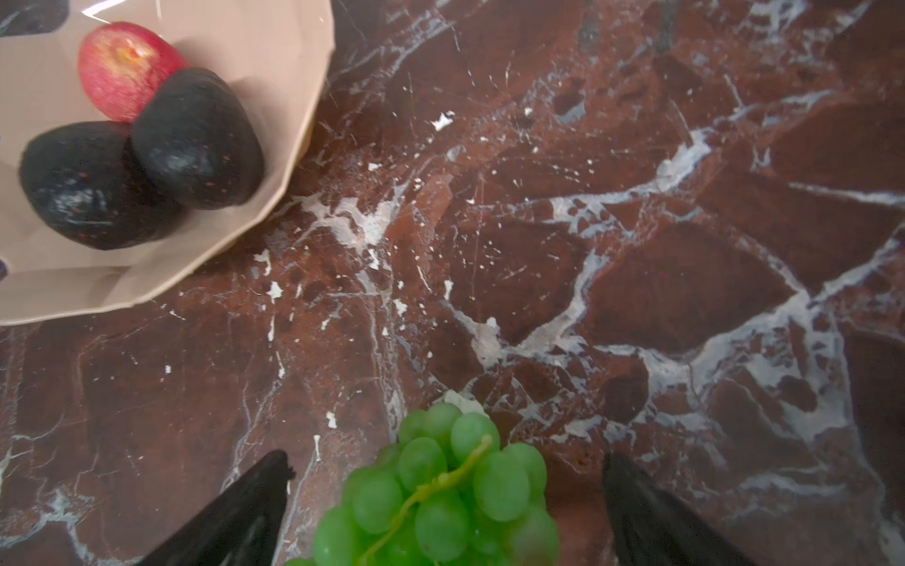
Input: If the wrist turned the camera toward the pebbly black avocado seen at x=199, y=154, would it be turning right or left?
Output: left
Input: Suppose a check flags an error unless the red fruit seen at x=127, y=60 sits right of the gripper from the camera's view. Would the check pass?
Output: no
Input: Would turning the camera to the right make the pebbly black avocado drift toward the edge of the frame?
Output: yes
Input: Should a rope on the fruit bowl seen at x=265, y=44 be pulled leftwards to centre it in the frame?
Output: no
